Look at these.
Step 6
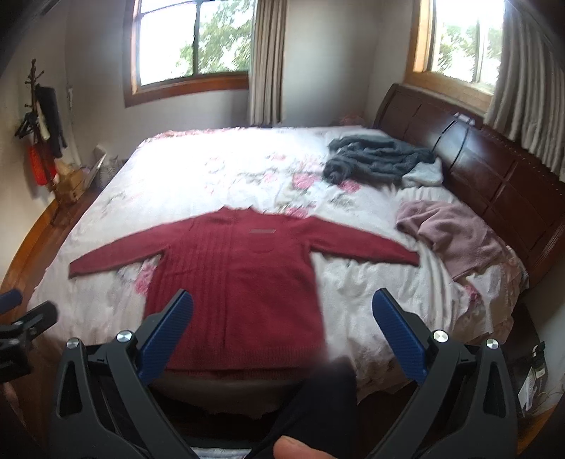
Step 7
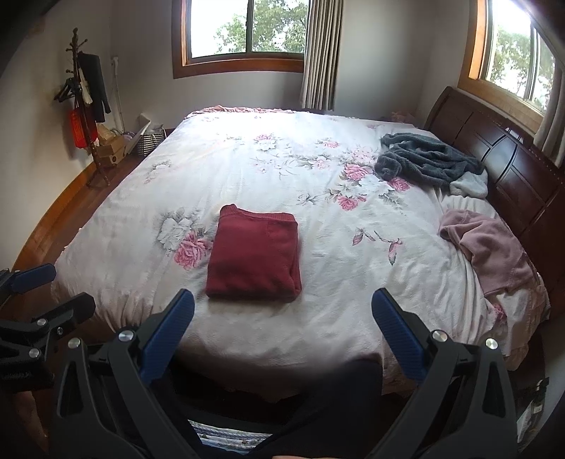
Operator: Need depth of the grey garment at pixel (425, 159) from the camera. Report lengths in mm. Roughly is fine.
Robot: 893
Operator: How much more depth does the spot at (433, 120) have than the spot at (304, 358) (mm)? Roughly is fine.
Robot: 902
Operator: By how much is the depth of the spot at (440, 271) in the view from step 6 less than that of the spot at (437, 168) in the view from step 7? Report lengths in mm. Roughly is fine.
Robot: 269
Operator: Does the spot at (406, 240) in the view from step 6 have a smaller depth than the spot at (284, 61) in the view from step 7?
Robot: yes
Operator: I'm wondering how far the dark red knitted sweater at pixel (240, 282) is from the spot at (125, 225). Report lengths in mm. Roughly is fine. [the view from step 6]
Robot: 565
